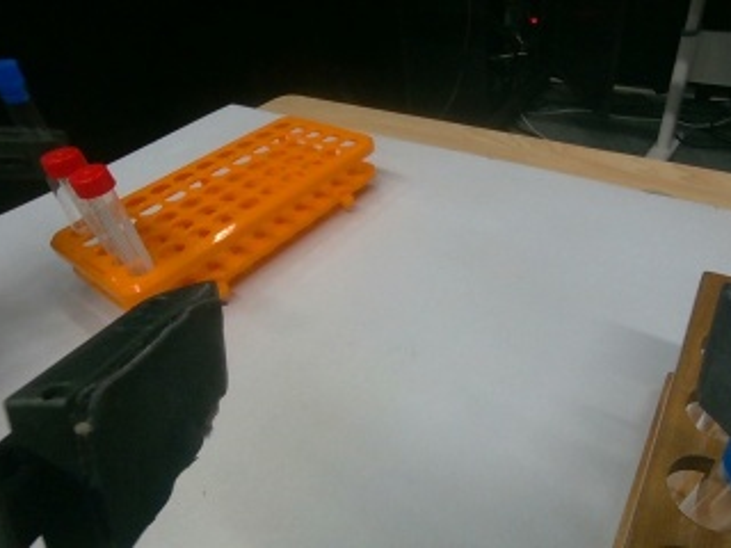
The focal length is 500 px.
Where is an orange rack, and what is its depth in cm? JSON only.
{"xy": [218, 213], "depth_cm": 36.8}
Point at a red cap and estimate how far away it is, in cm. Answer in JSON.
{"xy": [62, 160], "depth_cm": 27.7}
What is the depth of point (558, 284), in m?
0.341
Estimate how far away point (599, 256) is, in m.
0.358
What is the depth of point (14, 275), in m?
0.417
